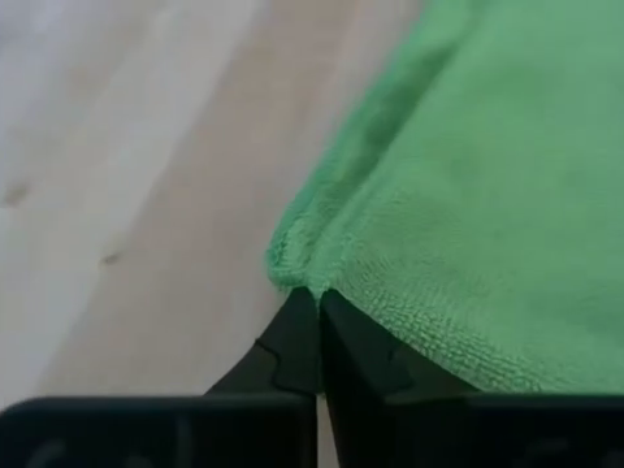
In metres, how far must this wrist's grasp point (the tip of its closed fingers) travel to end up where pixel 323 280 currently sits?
0.029

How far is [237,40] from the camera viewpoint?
205mm

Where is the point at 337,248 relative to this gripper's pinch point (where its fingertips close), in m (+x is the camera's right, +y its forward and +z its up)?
(0.007, 0.035, 0.015)

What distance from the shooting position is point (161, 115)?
18.1 cm

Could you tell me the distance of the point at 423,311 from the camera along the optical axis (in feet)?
0.451

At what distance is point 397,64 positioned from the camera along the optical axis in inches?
7.45

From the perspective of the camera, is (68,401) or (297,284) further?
(297,284)

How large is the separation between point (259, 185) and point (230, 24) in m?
0.099

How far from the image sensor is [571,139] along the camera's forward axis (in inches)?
7.01

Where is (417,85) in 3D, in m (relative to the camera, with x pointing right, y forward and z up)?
(0.045, 0.185, 0.064)

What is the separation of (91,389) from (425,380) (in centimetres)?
11.3

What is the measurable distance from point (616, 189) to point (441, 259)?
0.256ft

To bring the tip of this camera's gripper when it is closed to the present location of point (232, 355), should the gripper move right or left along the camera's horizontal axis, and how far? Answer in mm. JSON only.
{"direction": "left", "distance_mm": 27}

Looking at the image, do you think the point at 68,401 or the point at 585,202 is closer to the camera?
the point at 68,401

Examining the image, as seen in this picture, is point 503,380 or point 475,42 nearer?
point 503,380

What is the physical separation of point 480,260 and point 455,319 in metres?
0.026

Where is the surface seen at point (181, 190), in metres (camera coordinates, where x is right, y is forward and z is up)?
(-0.052, 0.164, 0.017)

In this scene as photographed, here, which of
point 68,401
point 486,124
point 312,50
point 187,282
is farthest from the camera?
point 312,50

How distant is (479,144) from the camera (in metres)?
0.174

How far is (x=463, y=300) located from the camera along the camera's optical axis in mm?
143

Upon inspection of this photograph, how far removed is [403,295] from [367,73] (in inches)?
4.41

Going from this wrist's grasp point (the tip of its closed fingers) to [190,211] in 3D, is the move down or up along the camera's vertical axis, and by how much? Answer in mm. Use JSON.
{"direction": "up", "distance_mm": 29}

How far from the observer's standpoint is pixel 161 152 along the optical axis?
17.2 centimetres

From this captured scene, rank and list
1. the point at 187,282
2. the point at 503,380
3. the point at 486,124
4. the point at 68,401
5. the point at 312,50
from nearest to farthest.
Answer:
the point at 68,401, the point at 503,380, the point at 187,282, the point at 486,124, the point at 312,50

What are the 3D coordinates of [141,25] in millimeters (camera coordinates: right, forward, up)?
(-87, 207, 106)

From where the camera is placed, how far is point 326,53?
0.204 meters

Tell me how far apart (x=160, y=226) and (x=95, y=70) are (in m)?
0.094
